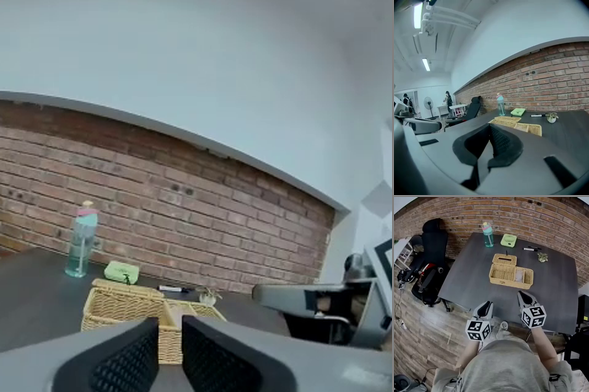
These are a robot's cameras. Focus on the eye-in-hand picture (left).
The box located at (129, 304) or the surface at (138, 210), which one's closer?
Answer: It looks like the box located at (129, 304) is nearer.
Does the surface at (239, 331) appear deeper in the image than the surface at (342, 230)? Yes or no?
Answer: no
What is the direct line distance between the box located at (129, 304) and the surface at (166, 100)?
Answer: About 0.806 meters, straight-line.
